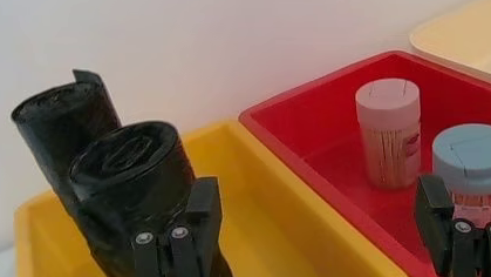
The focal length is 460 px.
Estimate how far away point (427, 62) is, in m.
0.455
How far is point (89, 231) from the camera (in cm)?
18.2
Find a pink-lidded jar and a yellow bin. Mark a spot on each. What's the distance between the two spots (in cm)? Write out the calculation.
Pink-lidded jar: pixel (387, 102), depth ~ 37.5 cm
Yellow bin: pixel (282, 240), depth ~ 38.1 cm
Difference across the image ~ 14.1 cm
Depth difference = 38.1 - 37.5 = 0.6 cm
Total distance = sqrt(difference across the image**2 + depth difference**2) = sqrt(14.1**2 + 0.6**2) = 14.1 cm
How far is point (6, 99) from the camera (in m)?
0.357
